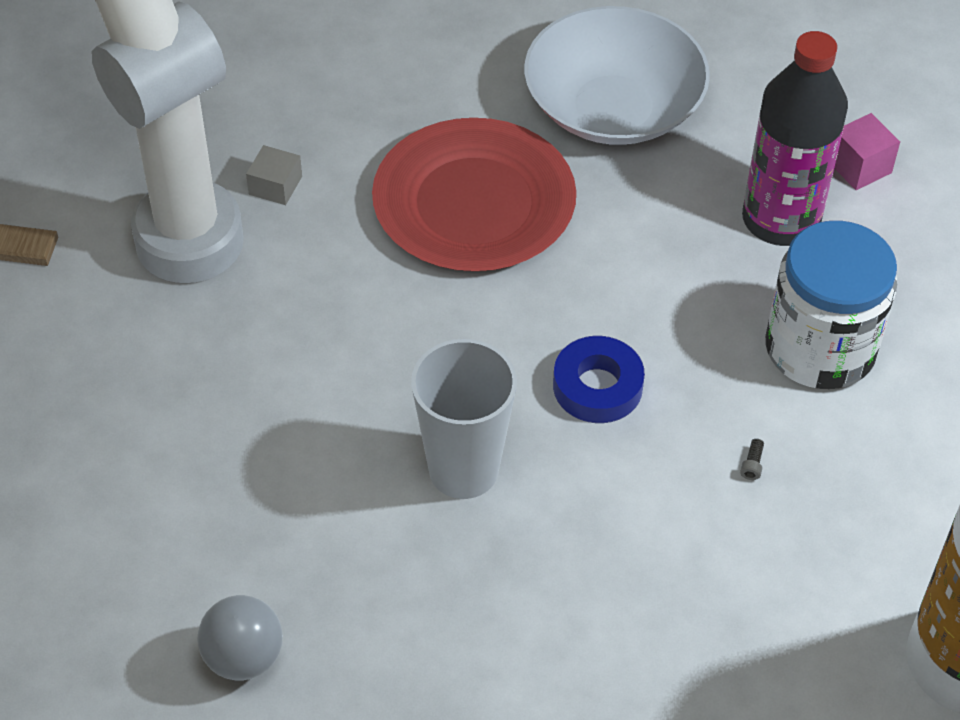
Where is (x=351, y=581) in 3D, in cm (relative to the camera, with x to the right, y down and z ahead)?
(-9.0, 15.5, 134.6)

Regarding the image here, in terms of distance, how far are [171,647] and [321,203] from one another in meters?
0.412

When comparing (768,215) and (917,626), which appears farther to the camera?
(768,215)

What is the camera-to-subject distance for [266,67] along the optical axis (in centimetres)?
164.8

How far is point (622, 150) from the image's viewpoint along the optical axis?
5.229 feet

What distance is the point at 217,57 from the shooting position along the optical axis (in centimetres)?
136.0

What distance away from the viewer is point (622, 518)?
1379mm

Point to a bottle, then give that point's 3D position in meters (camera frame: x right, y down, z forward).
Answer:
(796, 143), at (0.237, -0.162, 1.439)

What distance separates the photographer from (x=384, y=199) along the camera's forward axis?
1.542 m

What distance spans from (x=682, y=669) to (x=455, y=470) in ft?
0.686

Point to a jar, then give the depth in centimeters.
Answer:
[831, 304], 136.8 centimeters

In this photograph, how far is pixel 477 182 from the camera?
156.6cm

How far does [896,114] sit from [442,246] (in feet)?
1.354

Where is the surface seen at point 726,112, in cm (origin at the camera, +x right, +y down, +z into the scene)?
(20.8, -20.9, 162.1)

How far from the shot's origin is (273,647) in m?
1.273

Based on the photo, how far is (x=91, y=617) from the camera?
132.7 cm

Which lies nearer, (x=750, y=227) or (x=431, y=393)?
(x=431, y=393)

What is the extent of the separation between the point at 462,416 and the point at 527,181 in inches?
10.23

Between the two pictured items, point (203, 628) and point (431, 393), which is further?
point (431, 393)
